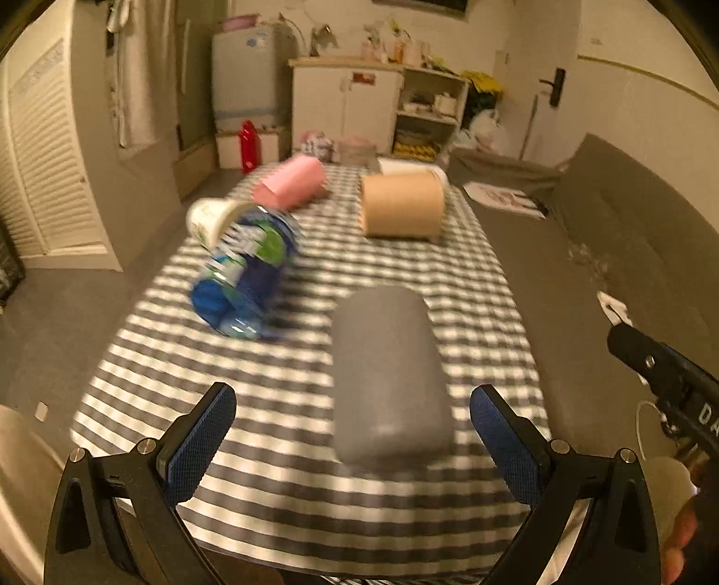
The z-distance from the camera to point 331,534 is 0.12 m.
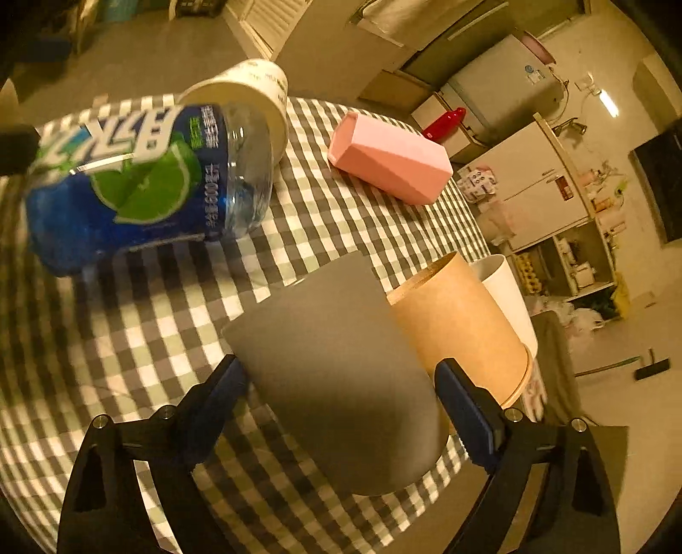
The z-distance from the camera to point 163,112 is 0.07 m.
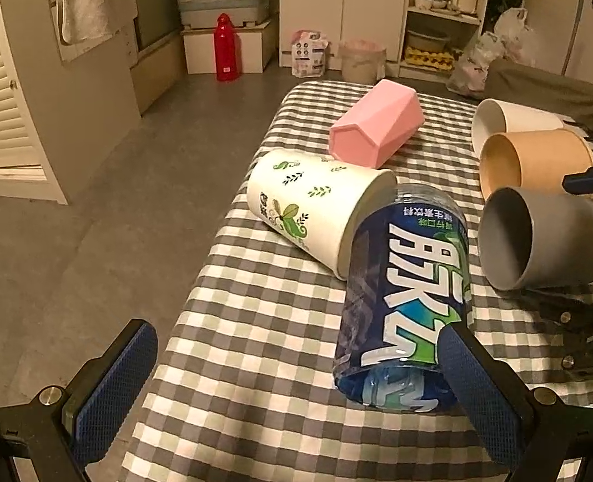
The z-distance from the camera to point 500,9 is 1.42 m.
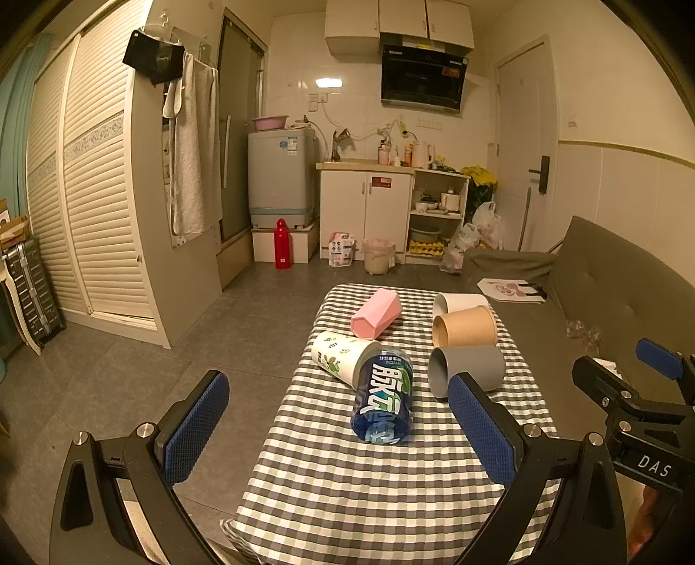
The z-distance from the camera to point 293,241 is 2.07 m.
